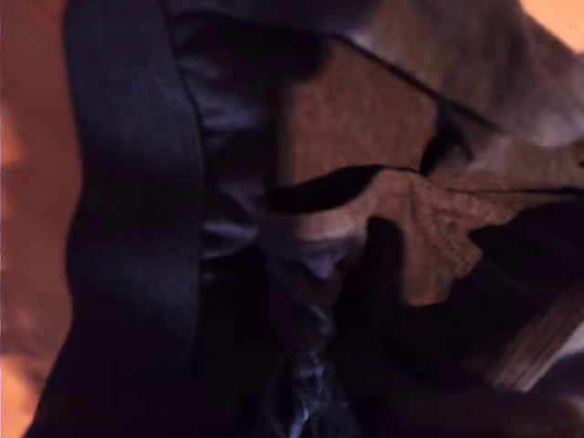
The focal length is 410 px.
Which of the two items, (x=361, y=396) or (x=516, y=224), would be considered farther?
(x=516, y=224)

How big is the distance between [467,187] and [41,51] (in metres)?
0.13

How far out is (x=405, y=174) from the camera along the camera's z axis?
0.12 m

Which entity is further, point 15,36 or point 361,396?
point 15,36

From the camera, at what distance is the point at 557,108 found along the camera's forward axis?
0.404 feet

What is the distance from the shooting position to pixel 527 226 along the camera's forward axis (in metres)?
0.13

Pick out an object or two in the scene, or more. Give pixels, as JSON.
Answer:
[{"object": "underwear", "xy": [365, 182]}]

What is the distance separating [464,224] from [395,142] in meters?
0.04

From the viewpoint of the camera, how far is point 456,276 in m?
0.13

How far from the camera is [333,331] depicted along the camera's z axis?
0.340ft

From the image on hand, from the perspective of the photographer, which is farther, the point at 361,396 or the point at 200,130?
the point at 200,130

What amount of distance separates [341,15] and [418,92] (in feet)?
0.10

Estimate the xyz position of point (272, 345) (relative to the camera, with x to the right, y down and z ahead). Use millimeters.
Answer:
(-6, 29, 96)

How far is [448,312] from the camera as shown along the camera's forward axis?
131mm

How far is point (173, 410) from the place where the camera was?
54 mm

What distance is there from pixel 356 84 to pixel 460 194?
0.154 ft

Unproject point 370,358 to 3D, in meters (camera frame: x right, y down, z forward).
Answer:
(0.016, 0.031, 0.091)

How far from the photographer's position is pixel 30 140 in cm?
12.2
